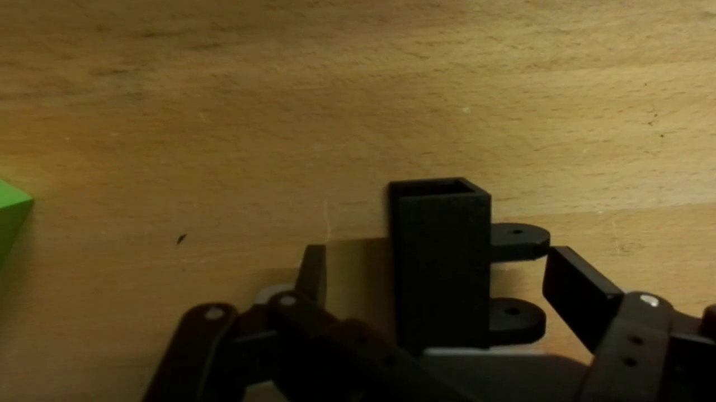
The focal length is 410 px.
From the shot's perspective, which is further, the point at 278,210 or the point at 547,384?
the point at 278,210

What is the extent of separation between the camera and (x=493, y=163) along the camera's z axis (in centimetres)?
17.0

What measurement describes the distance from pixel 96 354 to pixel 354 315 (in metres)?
0.118

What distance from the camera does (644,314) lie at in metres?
0.111

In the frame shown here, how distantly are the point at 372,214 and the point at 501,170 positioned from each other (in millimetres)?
57

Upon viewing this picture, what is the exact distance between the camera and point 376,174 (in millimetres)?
170

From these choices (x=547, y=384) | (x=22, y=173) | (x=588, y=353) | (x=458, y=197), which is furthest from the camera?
(x=588, y=353)

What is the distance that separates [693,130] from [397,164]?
0.400 feet

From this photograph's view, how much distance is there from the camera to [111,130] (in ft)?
0.534

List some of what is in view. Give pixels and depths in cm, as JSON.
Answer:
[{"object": "black rectangular bracket", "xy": [442, 268], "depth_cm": 15.0}]

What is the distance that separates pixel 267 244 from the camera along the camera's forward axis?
0.577 ft

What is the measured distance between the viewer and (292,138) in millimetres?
165

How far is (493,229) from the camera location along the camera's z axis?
0.555 ft

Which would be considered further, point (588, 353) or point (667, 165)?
point (588, 353)

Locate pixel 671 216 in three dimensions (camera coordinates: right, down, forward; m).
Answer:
(0.134, 0.006, 0.177)

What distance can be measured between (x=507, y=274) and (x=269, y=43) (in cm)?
13.8

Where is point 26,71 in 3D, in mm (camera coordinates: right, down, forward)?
(-127, -50, 156)

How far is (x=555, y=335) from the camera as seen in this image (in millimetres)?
191
